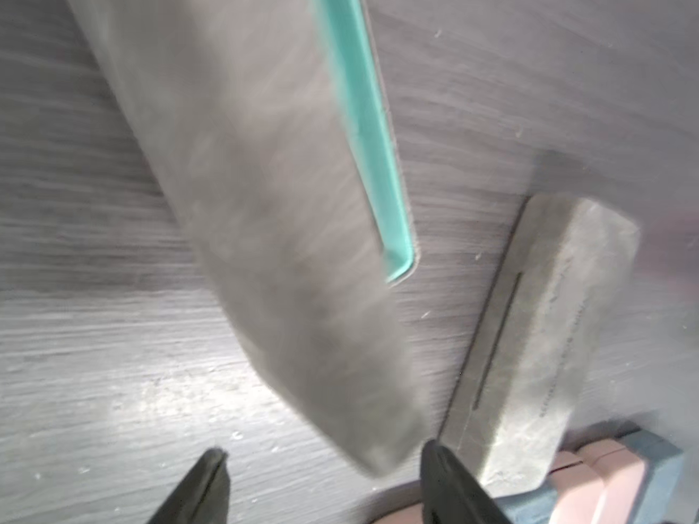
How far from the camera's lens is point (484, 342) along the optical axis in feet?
0.683

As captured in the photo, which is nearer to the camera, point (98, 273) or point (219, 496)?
point (219, 496)

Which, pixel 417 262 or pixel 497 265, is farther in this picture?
pixel 497 265

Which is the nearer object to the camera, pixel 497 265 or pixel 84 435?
pixel 84 435

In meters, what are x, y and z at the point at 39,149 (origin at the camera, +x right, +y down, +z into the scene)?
(-0.090, -0.030, 0.096)

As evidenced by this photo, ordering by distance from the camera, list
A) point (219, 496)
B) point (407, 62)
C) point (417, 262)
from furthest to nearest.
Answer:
point (417, 262) → point (407, 62) → point (219, 496)

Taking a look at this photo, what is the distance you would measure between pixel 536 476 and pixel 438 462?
176 mm

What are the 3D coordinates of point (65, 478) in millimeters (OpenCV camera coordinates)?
(-102, 73, 117)

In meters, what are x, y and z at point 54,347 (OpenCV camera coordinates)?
(-0.097, 0.026, 0.108)

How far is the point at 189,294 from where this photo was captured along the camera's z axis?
12.6 centimetres

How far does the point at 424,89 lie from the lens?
0.521 feet

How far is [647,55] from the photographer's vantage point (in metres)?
0.236

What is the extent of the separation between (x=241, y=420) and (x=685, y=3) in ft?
1.134

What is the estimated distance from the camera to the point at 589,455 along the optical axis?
30.5 cm

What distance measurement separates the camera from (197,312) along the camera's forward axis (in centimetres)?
12.9

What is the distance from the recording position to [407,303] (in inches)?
7.13

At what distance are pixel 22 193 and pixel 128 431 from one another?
0.085 metres

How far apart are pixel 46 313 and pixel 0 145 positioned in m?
0.048

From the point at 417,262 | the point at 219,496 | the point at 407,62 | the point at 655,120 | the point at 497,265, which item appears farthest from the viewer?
the point at 655,120

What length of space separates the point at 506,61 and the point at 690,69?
180 millimetres

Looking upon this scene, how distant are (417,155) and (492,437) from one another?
14.0cm

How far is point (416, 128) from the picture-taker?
0.528ft

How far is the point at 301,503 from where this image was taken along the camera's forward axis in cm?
17.6
